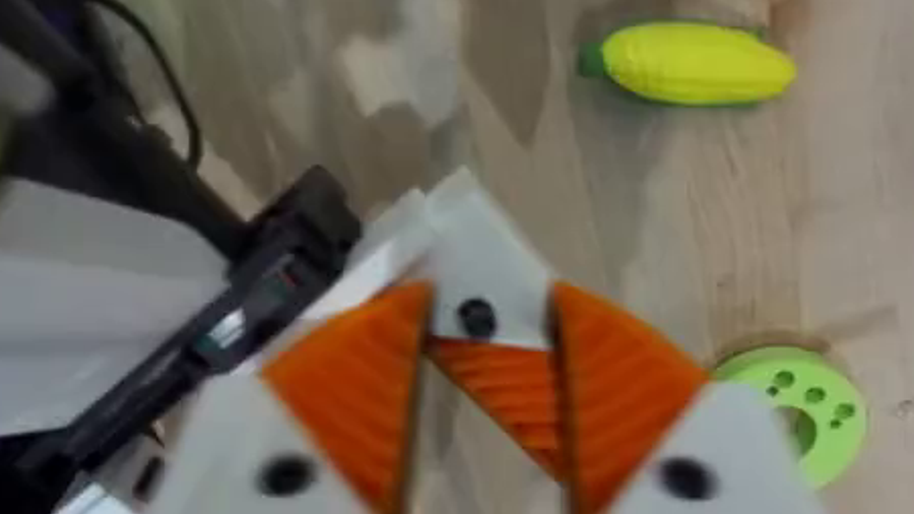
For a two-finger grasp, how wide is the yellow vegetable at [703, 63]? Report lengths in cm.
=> Just about 3.2 centimetres.
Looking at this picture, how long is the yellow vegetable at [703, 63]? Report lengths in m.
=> Around 0.089 metres long.
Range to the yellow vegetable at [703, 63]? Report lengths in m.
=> 0.299 metres from the camera.
